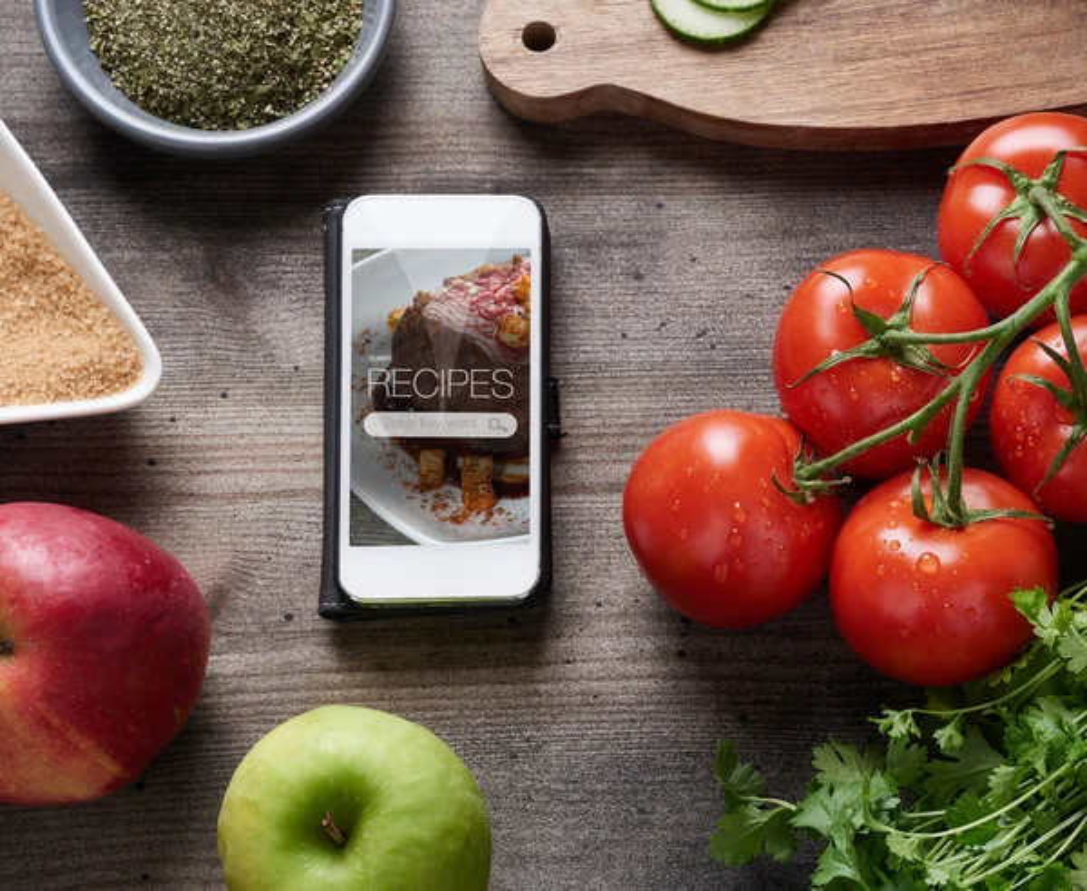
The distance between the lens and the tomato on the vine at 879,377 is 539 mm.
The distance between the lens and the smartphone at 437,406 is 598 mm.
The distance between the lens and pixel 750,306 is 615 mm.
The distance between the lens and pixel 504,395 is 599 mm.
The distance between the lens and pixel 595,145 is 620 mm.
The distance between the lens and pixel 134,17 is 601 mm.
